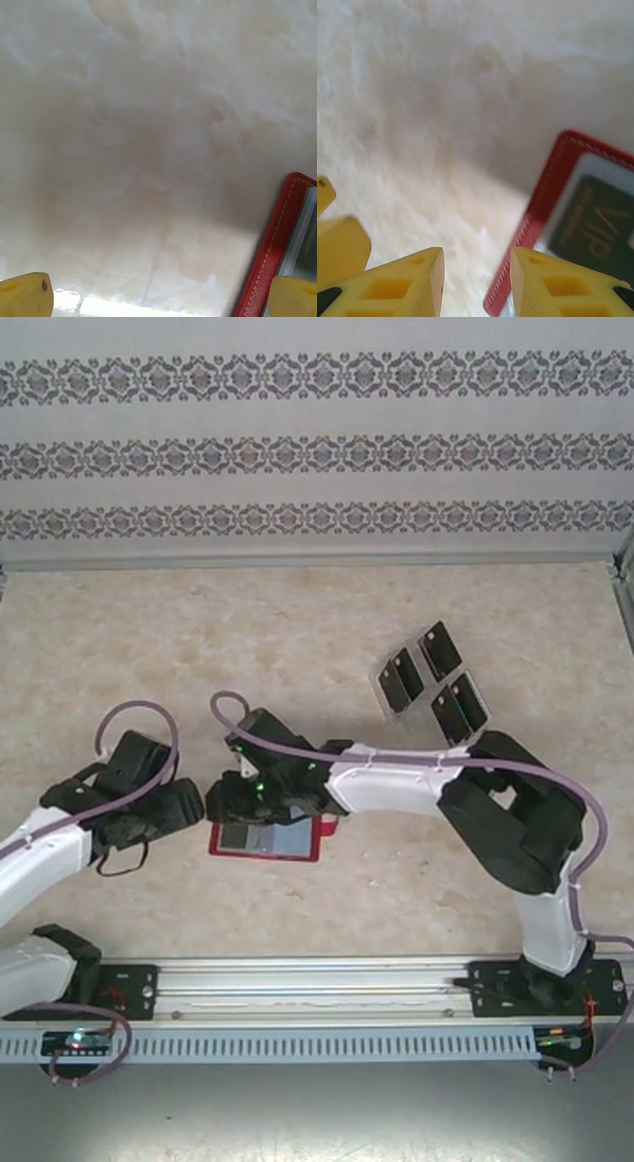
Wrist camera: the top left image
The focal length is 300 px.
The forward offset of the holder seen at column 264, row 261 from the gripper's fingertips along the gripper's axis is 51 millimeters.
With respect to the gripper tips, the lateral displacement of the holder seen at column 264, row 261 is 54 millimeters to the right.
